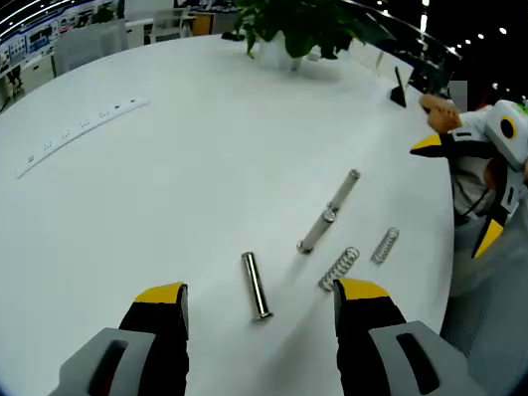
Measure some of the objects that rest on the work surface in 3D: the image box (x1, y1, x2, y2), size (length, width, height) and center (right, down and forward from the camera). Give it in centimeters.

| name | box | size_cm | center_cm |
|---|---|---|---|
| metal pin | [296, 208, 336, 254] | [1.4, 1.2, 6.0] | [4.3, 3.3, 18.1] |

